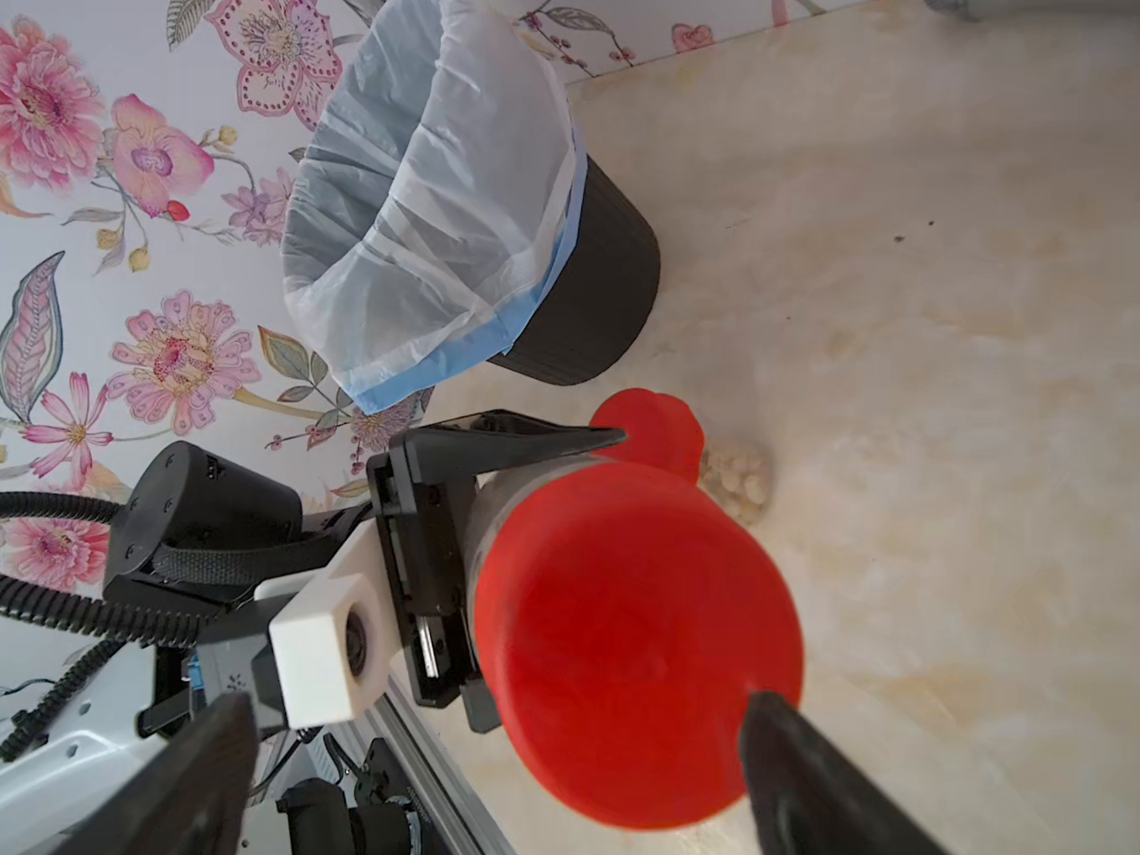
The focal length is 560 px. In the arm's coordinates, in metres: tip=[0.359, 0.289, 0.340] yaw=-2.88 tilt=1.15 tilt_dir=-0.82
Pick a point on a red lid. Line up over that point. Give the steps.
Red lid: pixel (635, 608)
Spot straight below the gripper: (580, 734)
Gap right in the image ~ 0.013 m
Gap up in the image ~ 0.020 m
Image right, in the arm's axes = (cos(yaw), sin(yaw)) = (cos(-2.88), sin(-2.88)) = (-0.966, -0.259)
Image up, in the arm's axes = (-sin(yaw), cos(yaw)) = (0.259, -0.966)
Move = gap right * image right + gap up * image up = 0.013 * (-0.966, -0.259) + 0.020 * (0.259, -0.966) = (-0.007, -0.023) m
New position = tip + move = (0.359, 0.289) + (-0.007, -0.023) = (0.352, 0.266) m
Distance to move = sqrt((-0.007)**2 + (-0.023)**2) = 0.024 m
Lined up before the move (within 0.02 m)? 0.024 >= 0.02, so no
